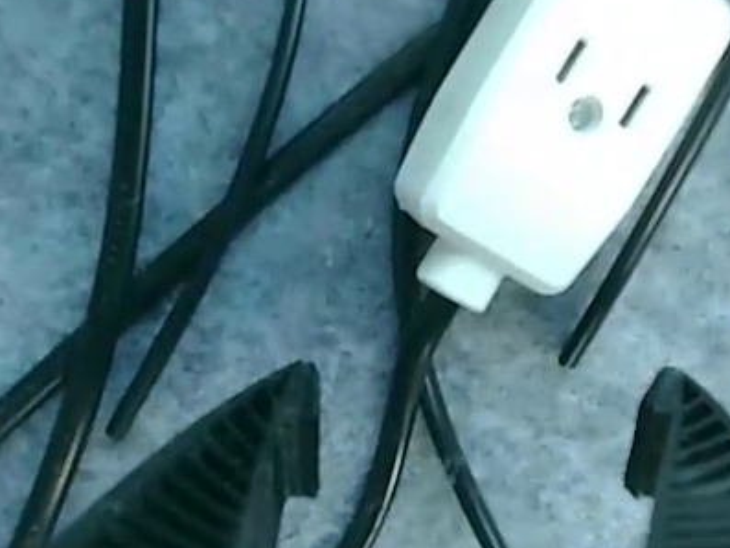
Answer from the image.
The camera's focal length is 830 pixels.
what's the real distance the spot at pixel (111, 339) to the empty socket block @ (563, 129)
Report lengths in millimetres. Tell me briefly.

About 75 mm apart.

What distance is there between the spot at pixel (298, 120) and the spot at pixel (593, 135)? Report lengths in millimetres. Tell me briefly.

About 46 mm, straight-line.

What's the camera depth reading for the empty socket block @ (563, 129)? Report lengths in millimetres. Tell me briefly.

Its depth is about 111 mm.

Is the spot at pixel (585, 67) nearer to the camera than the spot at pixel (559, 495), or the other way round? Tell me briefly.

The spot at pixel (585, 67) is in front.

